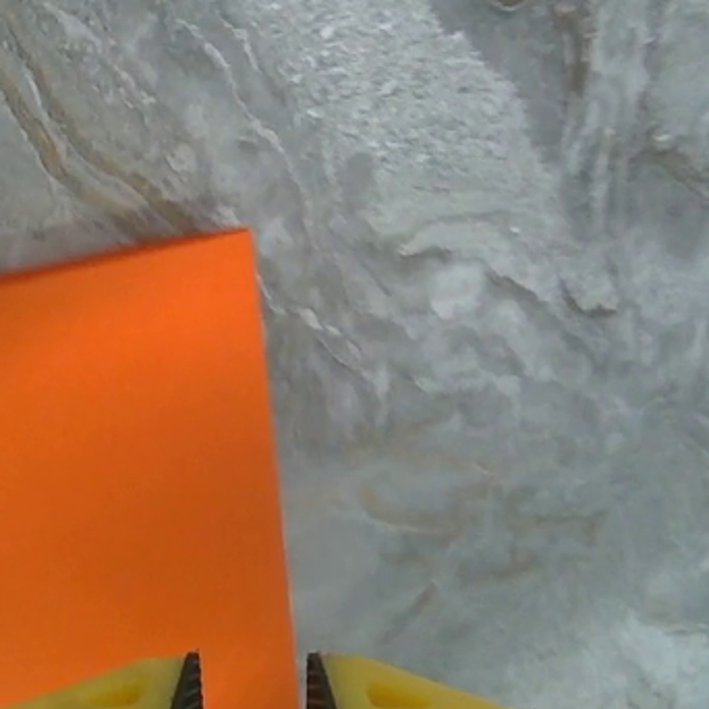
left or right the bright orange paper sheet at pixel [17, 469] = left
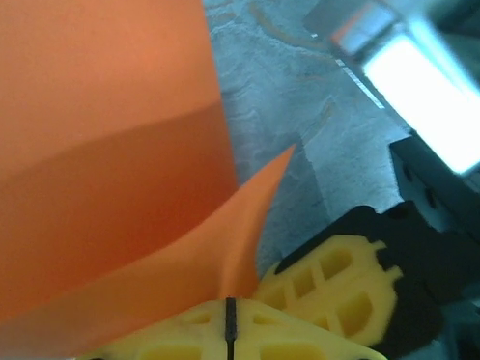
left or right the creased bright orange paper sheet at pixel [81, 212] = left
